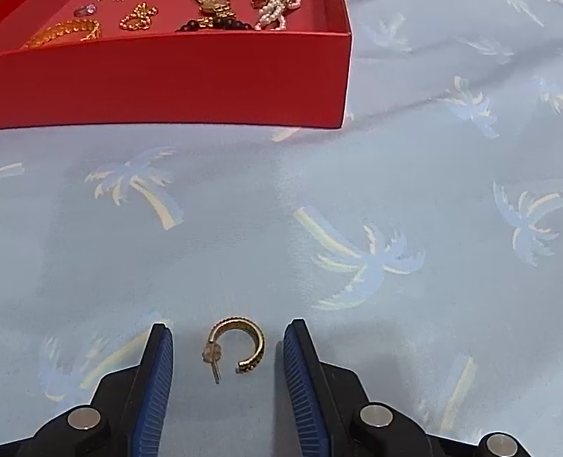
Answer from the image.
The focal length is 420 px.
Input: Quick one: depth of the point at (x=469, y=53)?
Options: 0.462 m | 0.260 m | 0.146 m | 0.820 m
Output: 0.260 m
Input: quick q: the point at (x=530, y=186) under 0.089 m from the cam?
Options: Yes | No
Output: No
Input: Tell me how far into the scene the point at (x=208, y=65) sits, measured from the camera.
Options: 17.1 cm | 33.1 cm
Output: 17.1 cm
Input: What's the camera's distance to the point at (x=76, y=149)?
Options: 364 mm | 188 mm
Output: 188 mm
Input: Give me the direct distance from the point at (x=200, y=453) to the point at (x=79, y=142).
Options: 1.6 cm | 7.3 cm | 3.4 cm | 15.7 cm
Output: 15.7 cm
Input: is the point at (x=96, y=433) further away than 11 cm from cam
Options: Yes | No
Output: No
